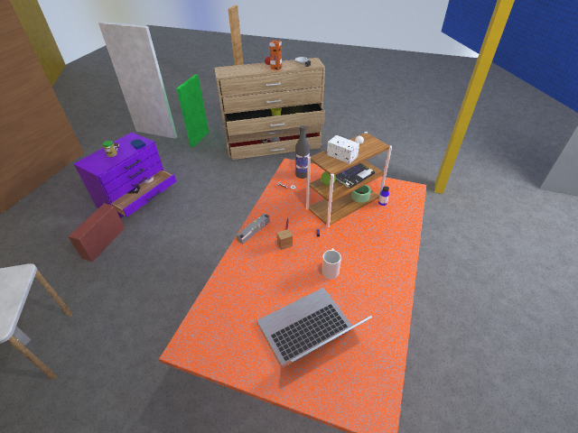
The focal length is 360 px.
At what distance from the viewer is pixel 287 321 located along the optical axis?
52.52 inches

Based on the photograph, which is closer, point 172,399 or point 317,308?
point 317,308

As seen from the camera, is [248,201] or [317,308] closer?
[317,308]

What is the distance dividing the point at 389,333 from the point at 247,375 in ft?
1.749

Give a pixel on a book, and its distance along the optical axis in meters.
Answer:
[354, 175], 1.711 meters

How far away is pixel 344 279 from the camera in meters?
1.485

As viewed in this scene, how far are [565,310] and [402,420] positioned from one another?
4.103ft

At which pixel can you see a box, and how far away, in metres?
(253,228), 1.646 metres

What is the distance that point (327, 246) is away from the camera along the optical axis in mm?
1616

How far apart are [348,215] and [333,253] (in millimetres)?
344

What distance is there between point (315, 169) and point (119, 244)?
60.49 inches

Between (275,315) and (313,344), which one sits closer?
(313,344)

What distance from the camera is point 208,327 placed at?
4.382 feet

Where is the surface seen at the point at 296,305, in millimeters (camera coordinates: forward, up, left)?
(1384, -346, -30)

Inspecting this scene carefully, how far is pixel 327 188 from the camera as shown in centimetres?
166.2

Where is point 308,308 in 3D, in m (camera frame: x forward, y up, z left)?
(1.374, -0.354, -0.075)

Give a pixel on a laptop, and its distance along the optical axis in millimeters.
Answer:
(304,327), 1316 millimeters

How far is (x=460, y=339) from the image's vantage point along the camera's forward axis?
1996 millimetres

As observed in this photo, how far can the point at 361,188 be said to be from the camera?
1.863 m

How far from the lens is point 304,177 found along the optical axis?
198.0 cm
